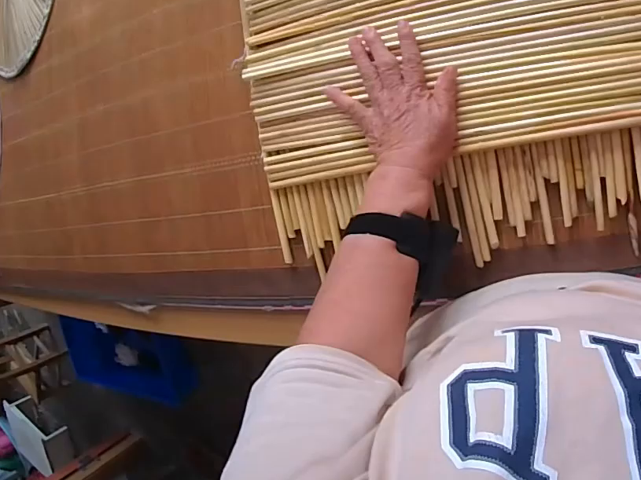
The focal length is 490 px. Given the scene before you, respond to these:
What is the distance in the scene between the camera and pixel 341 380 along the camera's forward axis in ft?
1.03

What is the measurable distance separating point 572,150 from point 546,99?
0.190 ft

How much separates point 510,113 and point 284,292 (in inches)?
13.26

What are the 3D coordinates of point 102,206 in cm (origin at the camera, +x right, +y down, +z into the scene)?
(-35.8, -3.7, 73.1)

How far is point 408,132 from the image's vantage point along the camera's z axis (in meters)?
0.44

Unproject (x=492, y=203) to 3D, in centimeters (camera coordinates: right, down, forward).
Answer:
(17.0, -3.4, 46.0)

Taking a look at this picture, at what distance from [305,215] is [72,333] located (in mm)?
1725

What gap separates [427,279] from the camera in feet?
1.48

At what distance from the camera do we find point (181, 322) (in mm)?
690

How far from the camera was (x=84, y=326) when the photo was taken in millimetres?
1868

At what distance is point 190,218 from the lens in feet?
2.12

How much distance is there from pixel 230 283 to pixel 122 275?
234mm

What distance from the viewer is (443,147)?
428 millimetres

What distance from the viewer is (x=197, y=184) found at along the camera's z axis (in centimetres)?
63.0

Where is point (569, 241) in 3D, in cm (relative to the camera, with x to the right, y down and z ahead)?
(24.8, 0.8, 44.4)

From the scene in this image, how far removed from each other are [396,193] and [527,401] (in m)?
0.24

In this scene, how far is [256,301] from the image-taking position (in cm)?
61.8

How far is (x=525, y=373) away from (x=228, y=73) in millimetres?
503
